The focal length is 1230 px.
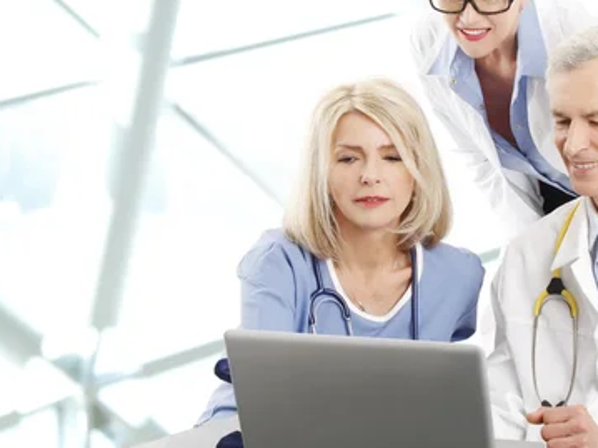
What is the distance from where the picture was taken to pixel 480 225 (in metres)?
4.68

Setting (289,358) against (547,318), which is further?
(547,318)

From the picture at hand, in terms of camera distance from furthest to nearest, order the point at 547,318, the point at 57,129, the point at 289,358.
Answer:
the point at 57,129 → the point at 547,318 → the point at 289,358

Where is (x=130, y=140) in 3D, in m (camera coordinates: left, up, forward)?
(0.54, 0.27, 3.96)

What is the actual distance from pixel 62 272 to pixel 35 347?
245 mm

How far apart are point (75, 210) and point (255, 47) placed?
2.70 ft

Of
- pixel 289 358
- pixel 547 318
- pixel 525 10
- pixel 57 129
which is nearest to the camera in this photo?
pixel 289 358

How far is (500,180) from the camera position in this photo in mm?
2962

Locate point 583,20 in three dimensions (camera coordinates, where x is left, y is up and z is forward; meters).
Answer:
(-0.63, 0.45, 2.70)

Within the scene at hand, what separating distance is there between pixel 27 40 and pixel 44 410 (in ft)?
3.73

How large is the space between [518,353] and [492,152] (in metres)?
0.72

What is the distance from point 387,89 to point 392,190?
0.20 meters

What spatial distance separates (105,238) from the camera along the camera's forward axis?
13.0ft

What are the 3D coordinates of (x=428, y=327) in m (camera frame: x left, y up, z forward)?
(-0.24, -0.19, 2.30)

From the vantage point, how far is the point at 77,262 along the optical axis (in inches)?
154

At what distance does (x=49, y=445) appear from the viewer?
3894 mm

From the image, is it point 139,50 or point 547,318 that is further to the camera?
point 139,50

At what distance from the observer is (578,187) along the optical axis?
7.36 feet

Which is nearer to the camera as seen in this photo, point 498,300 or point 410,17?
point 498,300

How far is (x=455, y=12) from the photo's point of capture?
2613 mm

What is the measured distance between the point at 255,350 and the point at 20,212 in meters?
2.34

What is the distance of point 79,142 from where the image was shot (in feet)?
12.7

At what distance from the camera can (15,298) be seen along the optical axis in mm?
3782
